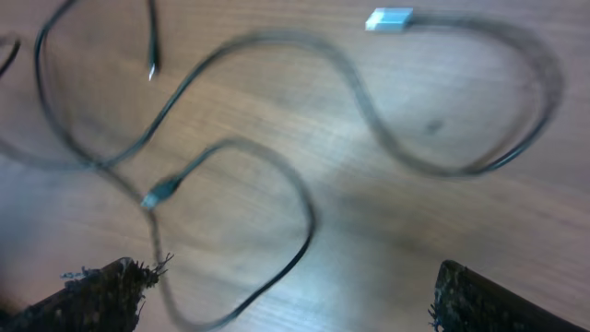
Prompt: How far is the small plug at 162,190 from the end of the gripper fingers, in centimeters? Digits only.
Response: 25.3

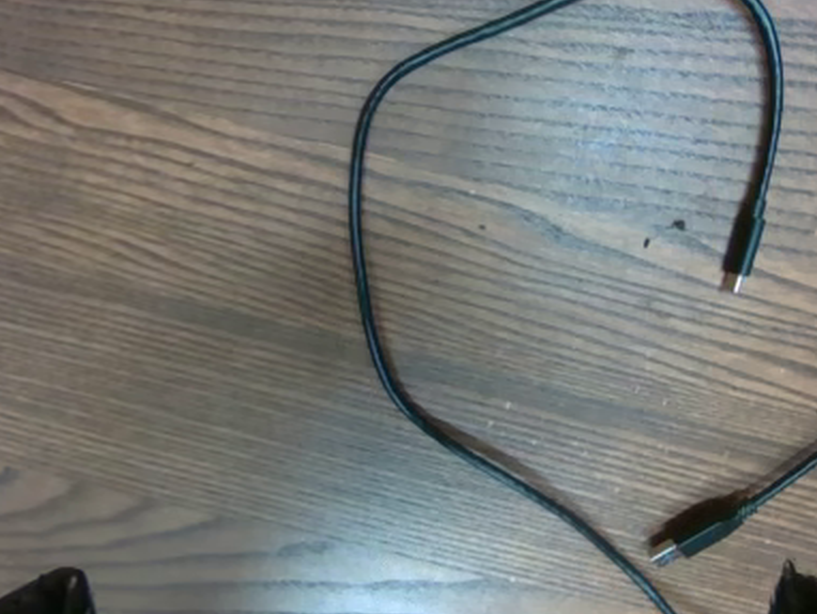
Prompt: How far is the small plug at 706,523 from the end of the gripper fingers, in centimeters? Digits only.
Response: 23.4

